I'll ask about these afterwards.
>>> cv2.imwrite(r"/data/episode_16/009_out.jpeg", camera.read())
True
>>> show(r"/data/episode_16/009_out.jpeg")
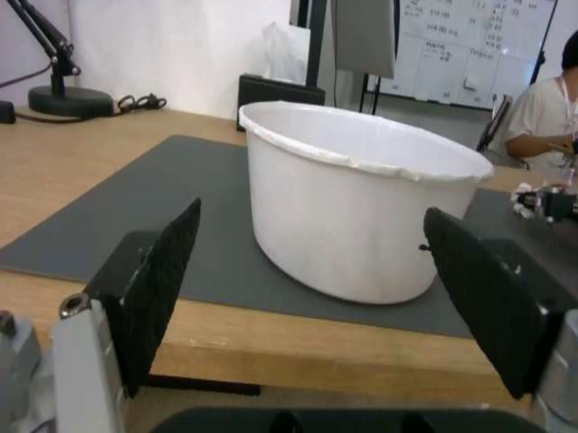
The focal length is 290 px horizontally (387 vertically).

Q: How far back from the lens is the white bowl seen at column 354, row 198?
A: 0.201 metres.
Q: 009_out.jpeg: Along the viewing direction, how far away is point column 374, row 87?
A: 2.582 metres.
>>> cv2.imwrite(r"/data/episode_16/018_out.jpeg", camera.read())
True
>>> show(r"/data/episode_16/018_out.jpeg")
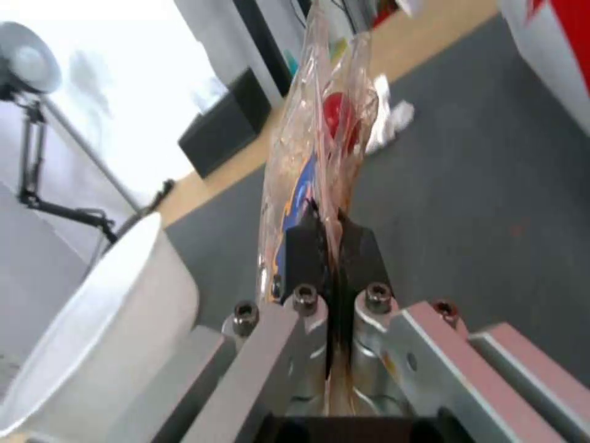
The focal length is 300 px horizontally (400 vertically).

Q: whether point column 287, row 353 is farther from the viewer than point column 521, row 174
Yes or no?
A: No.
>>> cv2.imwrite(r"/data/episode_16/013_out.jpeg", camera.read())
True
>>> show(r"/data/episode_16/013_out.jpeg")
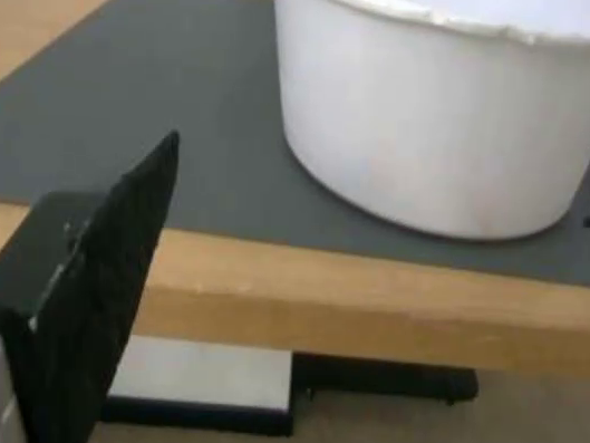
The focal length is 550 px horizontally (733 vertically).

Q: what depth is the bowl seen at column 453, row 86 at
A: 0.241 metres.
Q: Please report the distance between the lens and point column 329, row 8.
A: 0.246 metres.
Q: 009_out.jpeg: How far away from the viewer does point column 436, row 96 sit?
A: 2.772 metres.
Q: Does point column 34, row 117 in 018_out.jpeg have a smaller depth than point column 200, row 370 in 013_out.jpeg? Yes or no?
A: Yes.
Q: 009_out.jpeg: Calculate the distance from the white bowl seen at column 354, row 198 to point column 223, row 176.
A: 0.275 metres.
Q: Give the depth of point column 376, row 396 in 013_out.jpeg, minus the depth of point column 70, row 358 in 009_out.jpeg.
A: 1.249 metres.
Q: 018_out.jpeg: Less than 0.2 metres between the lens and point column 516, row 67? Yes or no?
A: No.
